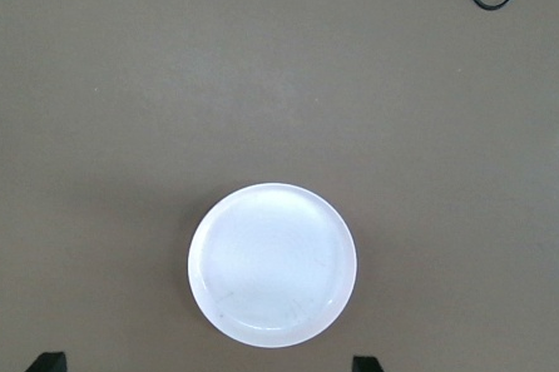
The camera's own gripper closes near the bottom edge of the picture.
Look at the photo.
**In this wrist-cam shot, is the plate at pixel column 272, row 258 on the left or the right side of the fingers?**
I'm going with right.

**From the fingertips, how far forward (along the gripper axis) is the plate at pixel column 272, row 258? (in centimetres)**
Looks like 37.4 centimetres.

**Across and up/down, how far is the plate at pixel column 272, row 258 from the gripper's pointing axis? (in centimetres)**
Shift 4.4 centimetres right and 5.9 centimetres down.

